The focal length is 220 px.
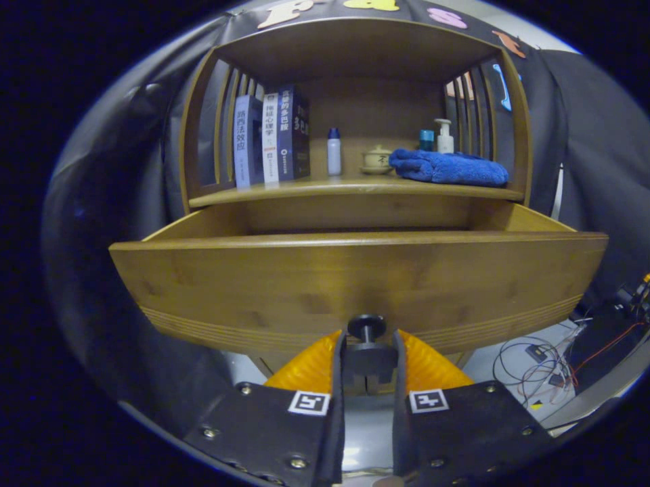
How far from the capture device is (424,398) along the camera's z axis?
5.6cm

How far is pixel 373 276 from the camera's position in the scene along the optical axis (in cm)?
14.5

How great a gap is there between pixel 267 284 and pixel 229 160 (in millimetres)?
399

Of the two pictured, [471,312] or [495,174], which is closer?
[471,312]

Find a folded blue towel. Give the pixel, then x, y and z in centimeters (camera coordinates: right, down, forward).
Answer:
(447, 168), at (17.3, -13.1, 27.1)

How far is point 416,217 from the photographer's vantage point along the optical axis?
414 millimetres

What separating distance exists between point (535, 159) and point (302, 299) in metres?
1.01

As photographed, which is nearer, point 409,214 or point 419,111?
point 409,214

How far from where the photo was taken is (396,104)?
504 mm

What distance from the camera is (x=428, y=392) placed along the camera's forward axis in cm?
5.9

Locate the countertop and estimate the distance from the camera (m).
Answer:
(312,191), 0.290 m

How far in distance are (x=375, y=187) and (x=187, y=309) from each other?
278 mm

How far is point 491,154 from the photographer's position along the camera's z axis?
30.8cm

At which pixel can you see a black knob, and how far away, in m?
(366, 327), 0.150 m

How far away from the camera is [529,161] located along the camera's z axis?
0.690ft

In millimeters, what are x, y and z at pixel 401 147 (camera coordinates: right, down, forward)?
(207, -322, 558)

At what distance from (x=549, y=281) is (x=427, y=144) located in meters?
0.48

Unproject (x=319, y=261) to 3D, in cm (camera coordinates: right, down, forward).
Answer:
(-0.4, 1.3, 14.5)

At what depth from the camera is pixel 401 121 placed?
52.5cm

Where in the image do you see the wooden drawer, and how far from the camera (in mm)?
[353, 284], 150 mm

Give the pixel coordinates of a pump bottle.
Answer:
[444,137]

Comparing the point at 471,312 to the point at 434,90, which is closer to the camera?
the point at 471,312

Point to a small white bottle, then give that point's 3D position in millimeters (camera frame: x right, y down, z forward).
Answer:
(334,152), at (12, -251, 494)
